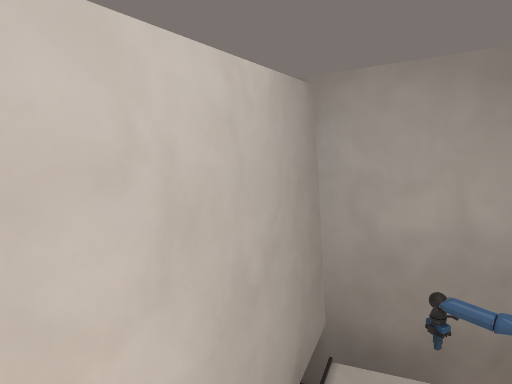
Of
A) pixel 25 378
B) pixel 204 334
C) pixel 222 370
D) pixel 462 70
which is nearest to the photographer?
pixel 25 378

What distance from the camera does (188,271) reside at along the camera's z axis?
100.5 cm

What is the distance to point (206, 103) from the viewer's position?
1.093m

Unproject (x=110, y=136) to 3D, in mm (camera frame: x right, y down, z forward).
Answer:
(-325, -124, 747)

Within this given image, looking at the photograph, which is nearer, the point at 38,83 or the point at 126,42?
the point at 38,83

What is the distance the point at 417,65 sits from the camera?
7.203 ft

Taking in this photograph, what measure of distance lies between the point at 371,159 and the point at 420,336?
1384 mm

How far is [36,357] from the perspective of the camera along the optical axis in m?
0.600

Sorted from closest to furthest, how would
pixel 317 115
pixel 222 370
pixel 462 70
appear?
pixel 222 370, pixel 462 70, pixel 317 115

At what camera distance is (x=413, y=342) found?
2542mm

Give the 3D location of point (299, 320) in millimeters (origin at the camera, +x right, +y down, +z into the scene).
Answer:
(258, 762, 1980)

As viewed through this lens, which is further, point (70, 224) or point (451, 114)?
point (451, 114)

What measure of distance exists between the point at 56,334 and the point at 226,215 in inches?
26.09

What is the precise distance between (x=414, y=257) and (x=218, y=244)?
182.4cm

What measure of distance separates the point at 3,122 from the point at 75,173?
15.1 cm

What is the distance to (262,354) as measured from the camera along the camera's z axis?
1.496 metres

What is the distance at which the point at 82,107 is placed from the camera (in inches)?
26.93

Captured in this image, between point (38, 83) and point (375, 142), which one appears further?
point (375, 142)

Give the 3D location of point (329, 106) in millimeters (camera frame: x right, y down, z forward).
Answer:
(546, -635, 2480)

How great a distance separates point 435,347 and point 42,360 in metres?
1.552

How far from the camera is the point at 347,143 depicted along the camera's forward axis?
8.120ft

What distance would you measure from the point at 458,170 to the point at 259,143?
1518mm

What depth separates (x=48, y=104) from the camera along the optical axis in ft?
2.035
